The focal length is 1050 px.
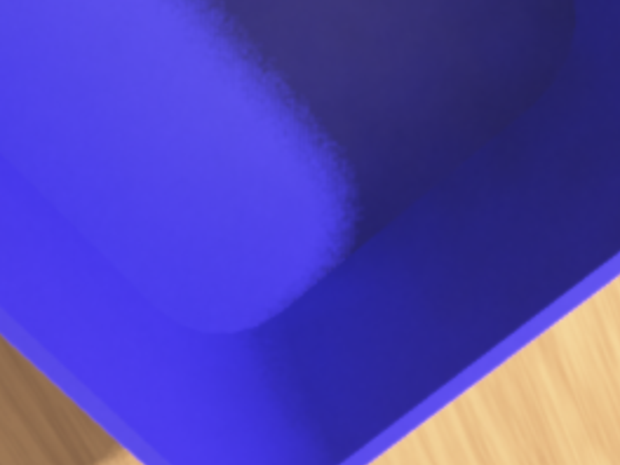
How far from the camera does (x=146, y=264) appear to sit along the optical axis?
219mm

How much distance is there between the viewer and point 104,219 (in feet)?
0.704

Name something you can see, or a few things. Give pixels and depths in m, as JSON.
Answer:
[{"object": "bin", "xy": [212, 71], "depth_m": 0.209}]

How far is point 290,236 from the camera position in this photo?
8.76 inches

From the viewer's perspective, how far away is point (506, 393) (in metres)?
0.247

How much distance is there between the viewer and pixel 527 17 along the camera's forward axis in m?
0.216
